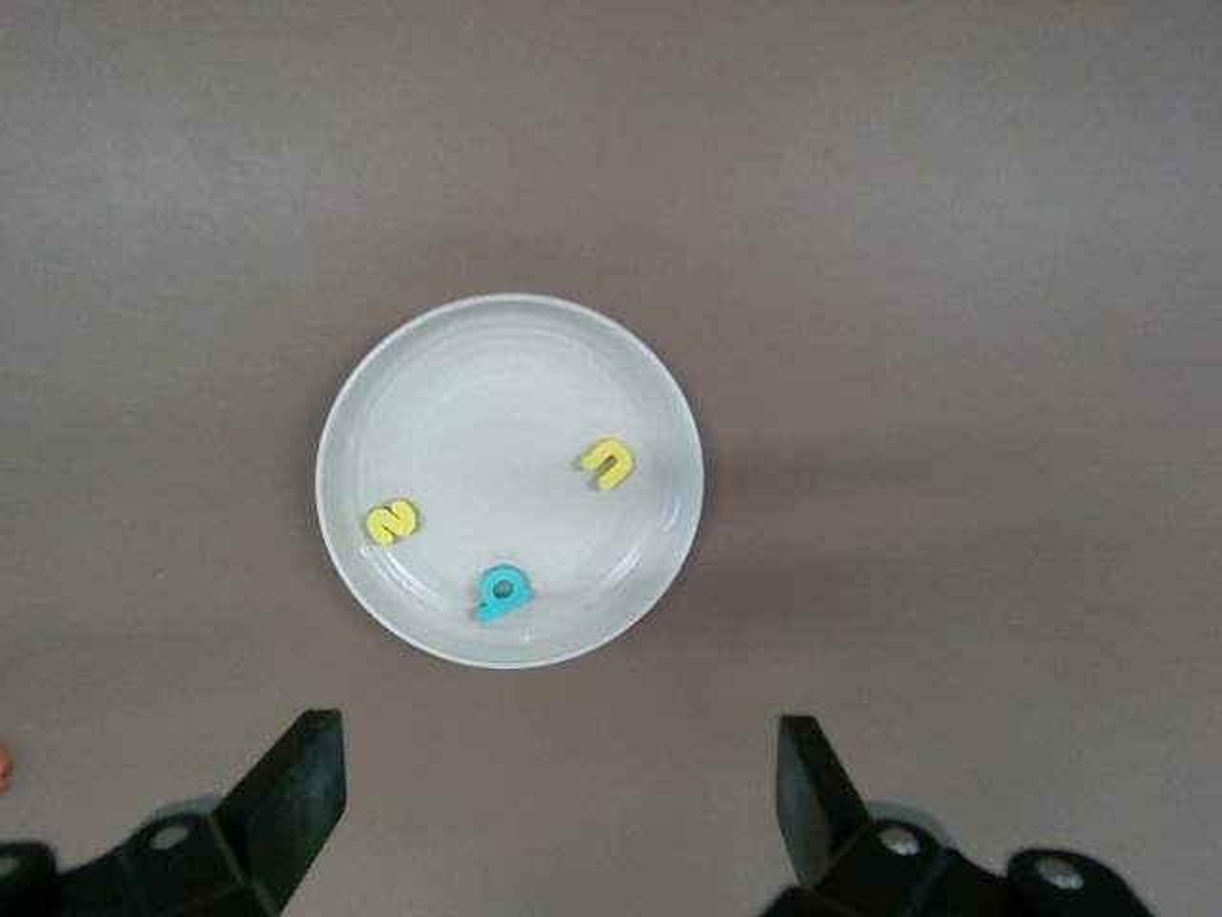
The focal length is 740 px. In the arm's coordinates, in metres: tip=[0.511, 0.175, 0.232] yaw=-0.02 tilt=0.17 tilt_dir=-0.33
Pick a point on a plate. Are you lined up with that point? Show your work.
Plate: at (510, 476)
Where the gripper would land: (520, 499)
Gap right in the image ≈ -0.005 m
Gap up in the image ≈ 0.013 m
Image right, in the arm's axes = (cos(yaw), sin(yaw)) = (cos(-0.02), sin(-0.02)) = (1.000, -0.020)
Image up, in the arm's axes = (-sin(yaw), cos(yaw)) = (0.020, 1.000)
Move = gap right · image right + gap up · image up = -0.005 · (1.000, -0.020) + 0.013 · (0.020, 1.000) = (-0.005, 0.013) m
New position = tip + move = (0.511, 0.175) + (-0.005, 0.013) = (0.506, 0.188) m
Length of the move = √((-0.005)² + 0.013²) = 0.014 m
Lined up (within 0.02 m)? 0.014 < 0.02, so yes
